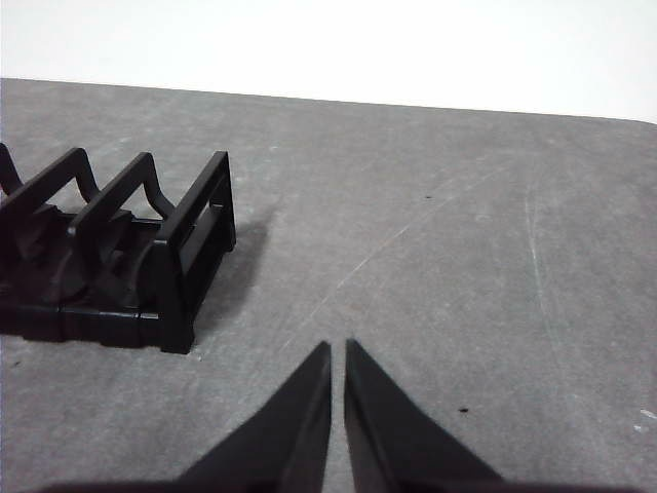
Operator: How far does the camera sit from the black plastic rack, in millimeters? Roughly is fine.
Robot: about 306 mm
